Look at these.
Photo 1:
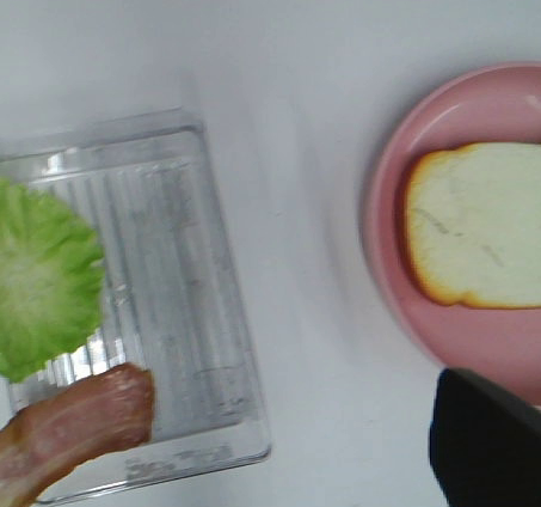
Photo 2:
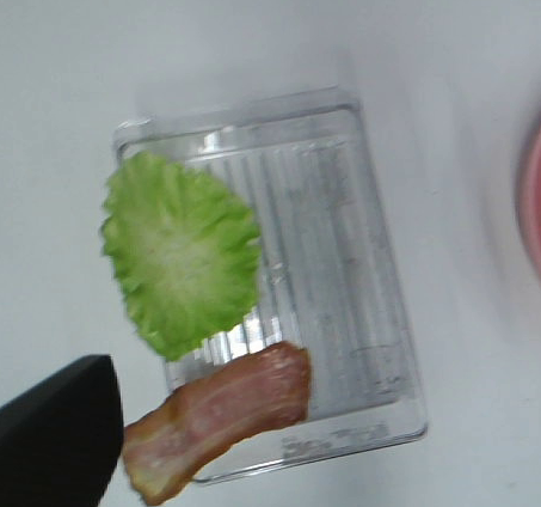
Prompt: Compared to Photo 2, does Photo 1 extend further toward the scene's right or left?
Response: right

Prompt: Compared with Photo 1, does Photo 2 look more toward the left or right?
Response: left

